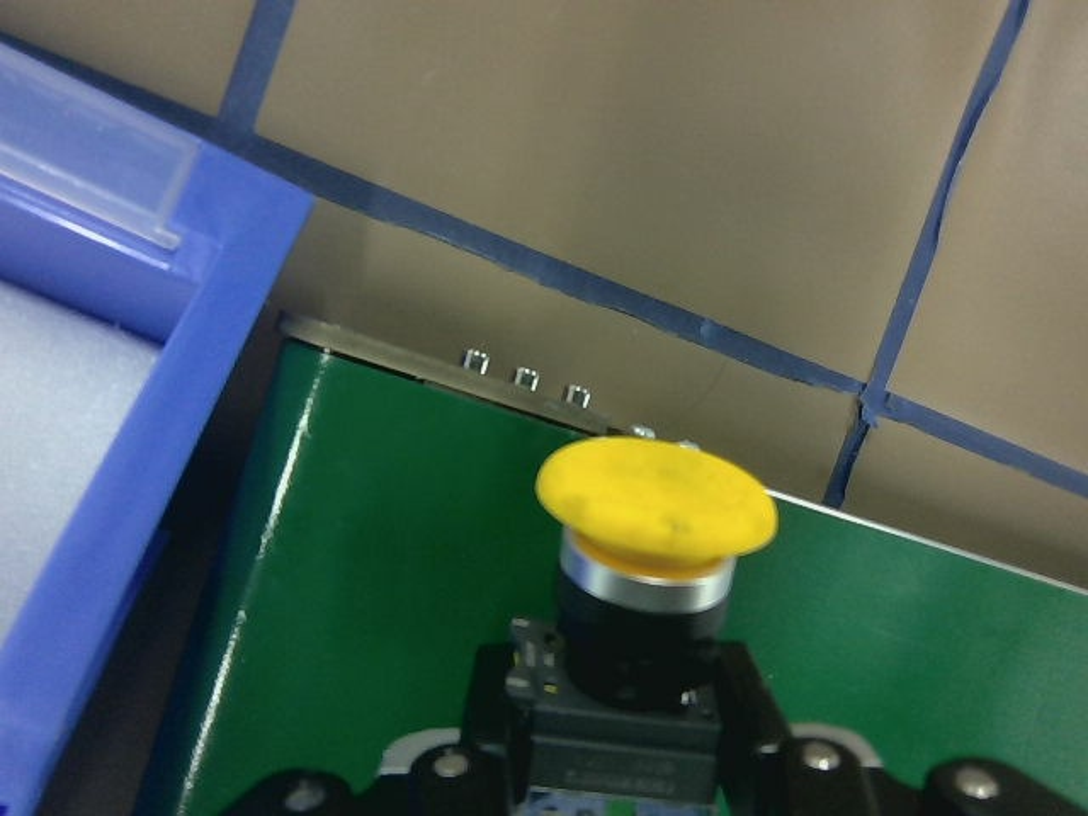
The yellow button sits 5.5 inches from the camera.
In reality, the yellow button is 1.7 inches wide.
